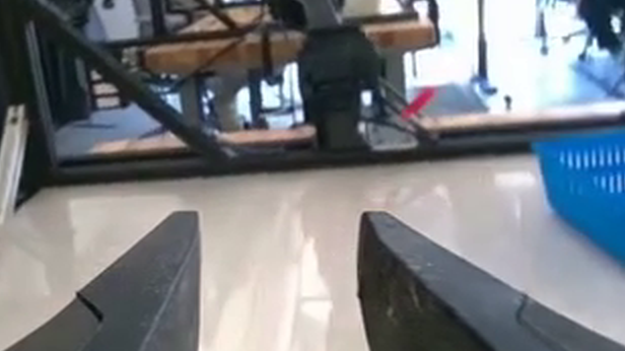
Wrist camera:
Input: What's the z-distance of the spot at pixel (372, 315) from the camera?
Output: About 10.1 cm
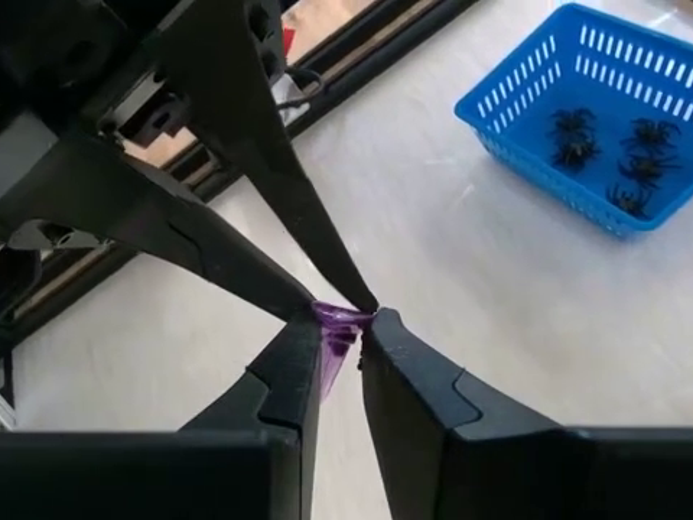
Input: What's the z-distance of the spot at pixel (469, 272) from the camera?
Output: About 35.5 cm
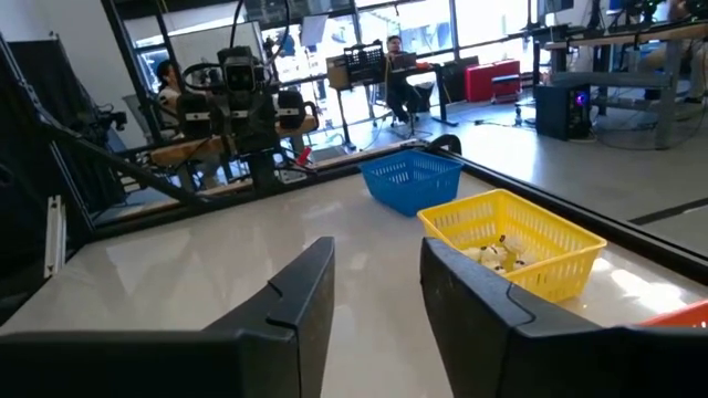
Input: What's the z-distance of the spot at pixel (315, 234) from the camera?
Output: About 52.6 cm
